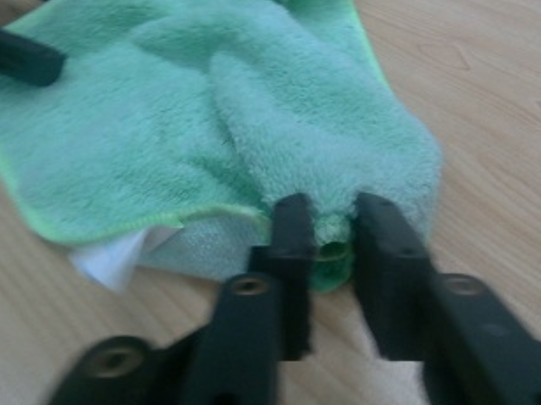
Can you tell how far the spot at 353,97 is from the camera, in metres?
0.165 metres

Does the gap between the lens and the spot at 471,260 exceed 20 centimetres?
No

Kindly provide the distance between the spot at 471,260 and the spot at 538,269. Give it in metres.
0.025 metres

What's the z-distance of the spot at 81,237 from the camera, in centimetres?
16.9 centimetres

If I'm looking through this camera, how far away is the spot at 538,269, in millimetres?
140 millimetres

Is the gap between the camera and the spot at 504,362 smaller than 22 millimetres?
No

